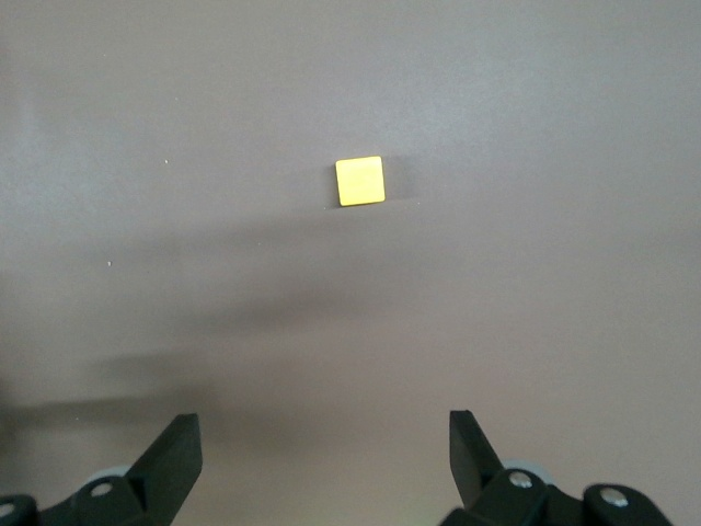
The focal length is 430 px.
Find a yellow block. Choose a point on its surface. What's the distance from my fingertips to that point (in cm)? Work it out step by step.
Where the fingertips would meet: pixel (325, 419), depth ≈ 16.4 cm
Yellow block: pixel (362, 181), depth ≈ 47.3 cm
Forward = object depth − fingertip depth = 47.3 − 16.4 = 30.9 cm
Right of the fingertips ≈ 2.1 cm
Down from the fingertips ≈ -15.3 cm
Distance = √(forward² + right² + down²) = √(30.9² + 2.1² + (-15.3)²) = 34.5 cm
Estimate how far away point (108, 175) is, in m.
0.52
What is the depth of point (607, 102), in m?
0.48
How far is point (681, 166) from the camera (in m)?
0.49
